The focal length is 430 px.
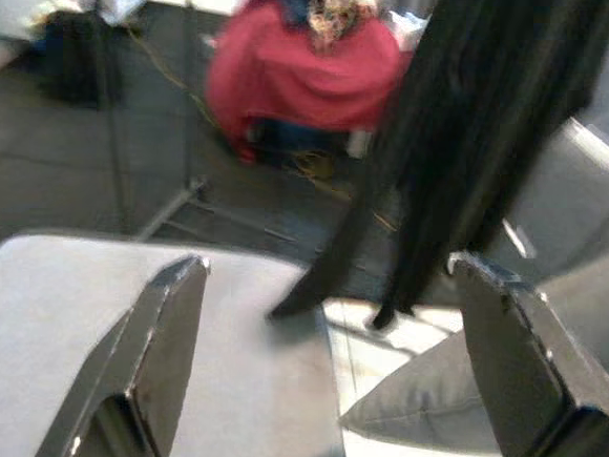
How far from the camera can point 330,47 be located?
135.4 centimetres

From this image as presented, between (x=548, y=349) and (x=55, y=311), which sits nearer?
(x=548, y=349)

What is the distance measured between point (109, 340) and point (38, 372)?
55.7cm

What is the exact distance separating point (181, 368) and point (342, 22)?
4.734 ft

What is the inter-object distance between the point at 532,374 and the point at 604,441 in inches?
0.53

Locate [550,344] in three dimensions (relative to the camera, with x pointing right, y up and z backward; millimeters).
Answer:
(42, -20, -73)

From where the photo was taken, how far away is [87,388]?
0.219 feet

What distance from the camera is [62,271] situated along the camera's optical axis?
0.639 m

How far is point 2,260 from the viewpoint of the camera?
0.637 m

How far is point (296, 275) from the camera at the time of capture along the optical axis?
73.1 centimetres

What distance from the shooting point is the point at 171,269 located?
96 millimetres

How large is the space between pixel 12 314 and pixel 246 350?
1.042 feet

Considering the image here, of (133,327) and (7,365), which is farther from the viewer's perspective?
(7,365)

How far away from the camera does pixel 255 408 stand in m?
0.537

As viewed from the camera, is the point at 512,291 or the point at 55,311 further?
the point at 55,311

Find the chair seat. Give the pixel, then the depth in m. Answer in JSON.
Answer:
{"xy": [58, 319], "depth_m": 0.579}

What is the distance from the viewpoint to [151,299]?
8.3 centimetres

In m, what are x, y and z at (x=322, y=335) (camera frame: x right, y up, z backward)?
(0.028, -0.163, -0.651)
